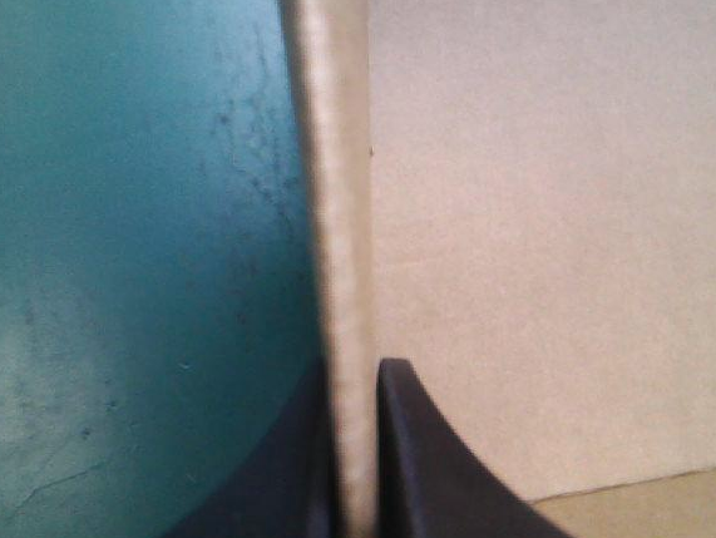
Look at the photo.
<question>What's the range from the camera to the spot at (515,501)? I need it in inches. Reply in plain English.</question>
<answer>Looking through the camera, the spot at (515,501) is about 2.9 in away.</answer>
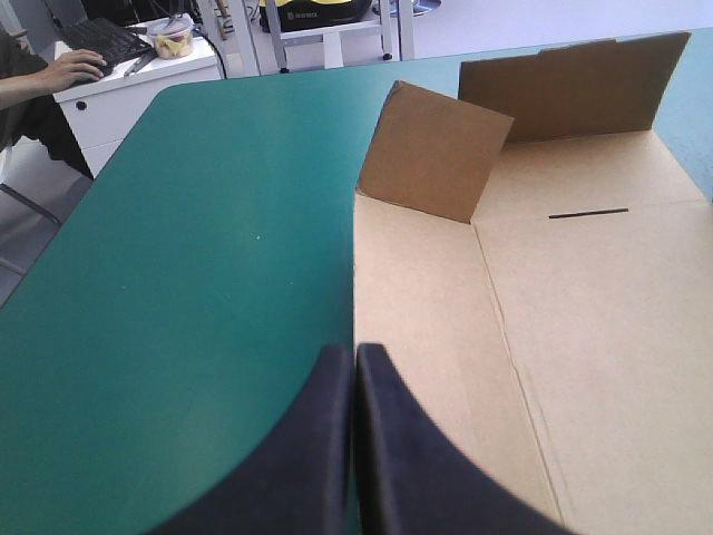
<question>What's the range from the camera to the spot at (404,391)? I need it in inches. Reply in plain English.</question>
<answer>Looking through the camera, the spot at (404,391) is about 3.7 in away.</answer>
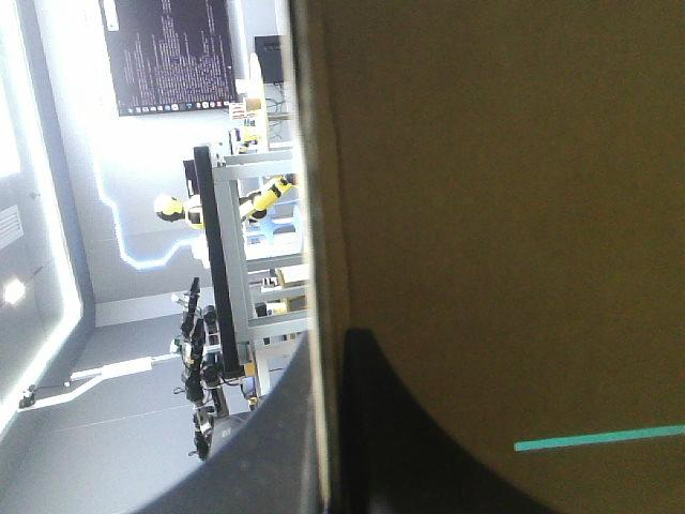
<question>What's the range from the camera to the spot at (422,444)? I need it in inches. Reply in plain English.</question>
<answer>Looking through the camera, the spot at (422,444) is about 2.9 in away.</answer>
